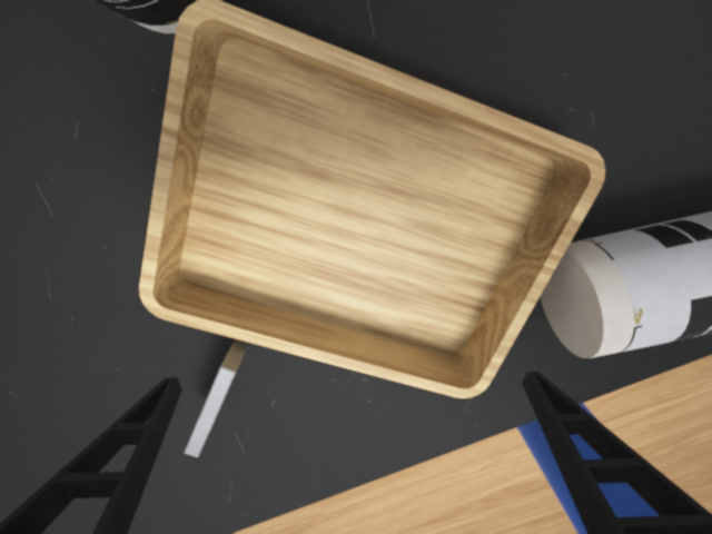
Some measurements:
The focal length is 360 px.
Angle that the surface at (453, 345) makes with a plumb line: 90 deg
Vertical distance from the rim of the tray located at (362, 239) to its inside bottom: 1.3 in
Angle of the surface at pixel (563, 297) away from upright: 0 deg
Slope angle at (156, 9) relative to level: 90 deg
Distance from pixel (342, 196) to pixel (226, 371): 4.8 in
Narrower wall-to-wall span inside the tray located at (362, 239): 5.6 in
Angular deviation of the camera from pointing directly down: 21 deg
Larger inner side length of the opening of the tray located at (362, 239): 7.7 in
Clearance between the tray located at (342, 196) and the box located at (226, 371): 0.7 in
